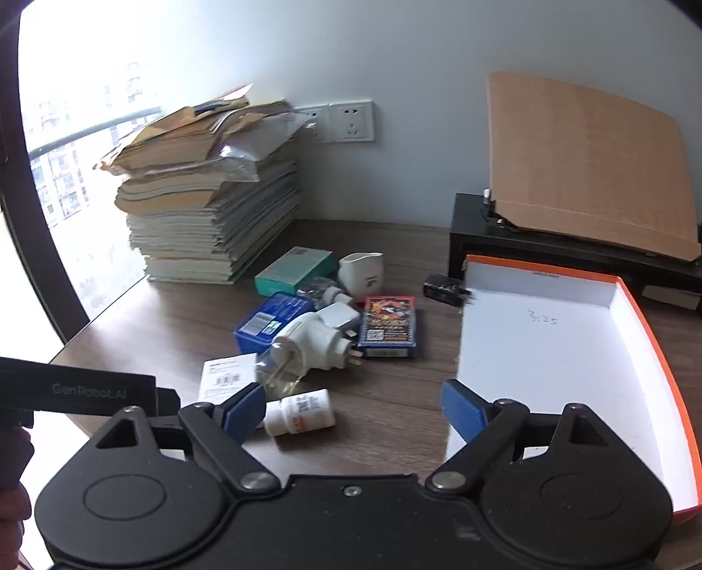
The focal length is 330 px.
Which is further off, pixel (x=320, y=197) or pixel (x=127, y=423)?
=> Pixel (x=320, y=197).
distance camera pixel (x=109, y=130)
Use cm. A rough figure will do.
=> 55 cm.
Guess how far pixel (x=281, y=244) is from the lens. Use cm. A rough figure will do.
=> 59 cm.
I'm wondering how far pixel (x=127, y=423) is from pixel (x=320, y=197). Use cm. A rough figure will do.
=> 64 cm.
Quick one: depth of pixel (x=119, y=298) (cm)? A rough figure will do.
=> 48 cm.
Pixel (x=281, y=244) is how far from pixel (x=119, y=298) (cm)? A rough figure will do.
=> 32 cm.
